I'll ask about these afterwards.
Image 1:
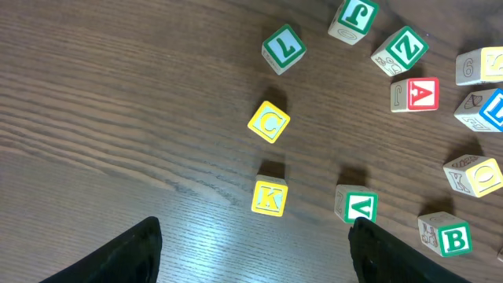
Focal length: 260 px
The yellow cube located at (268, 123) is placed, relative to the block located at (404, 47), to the left in this shot.
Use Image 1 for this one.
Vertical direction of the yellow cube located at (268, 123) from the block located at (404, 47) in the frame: down
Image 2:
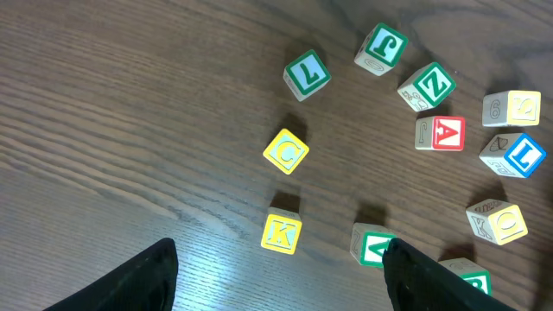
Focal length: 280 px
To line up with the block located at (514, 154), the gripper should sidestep right.
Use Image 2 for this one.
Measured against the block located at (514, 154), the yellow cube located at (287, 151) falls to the left in the image.
